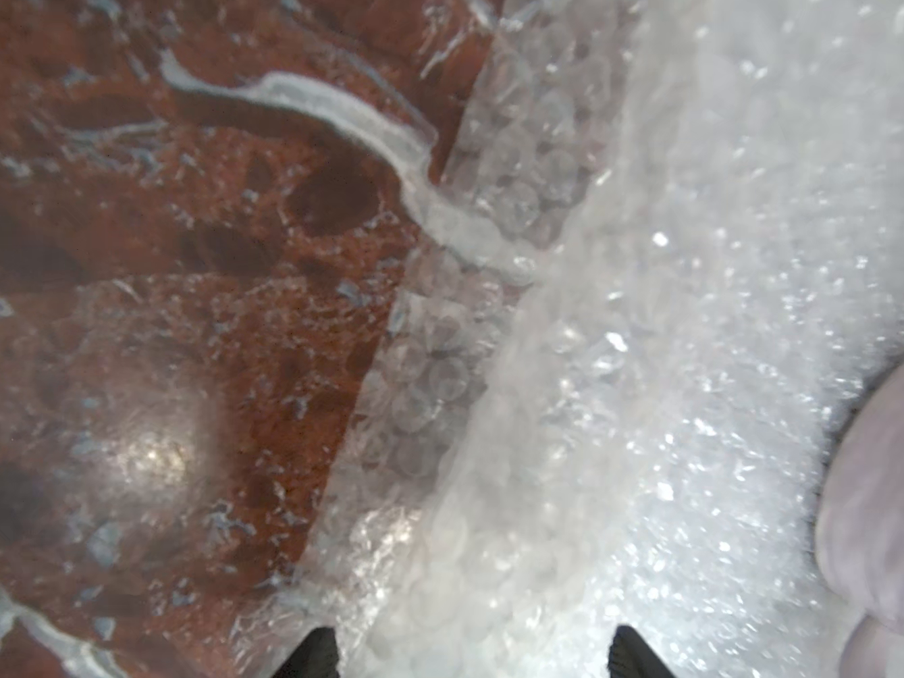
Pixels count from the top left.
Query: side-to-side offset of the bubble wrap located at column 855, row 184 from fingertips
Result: Just about 0.110 m right.
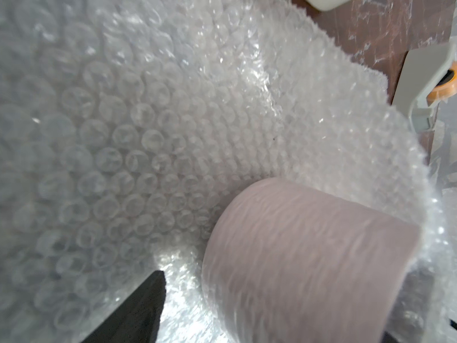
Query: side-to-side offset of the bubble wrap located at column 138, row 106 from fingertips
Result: Just about 0.047 m left.
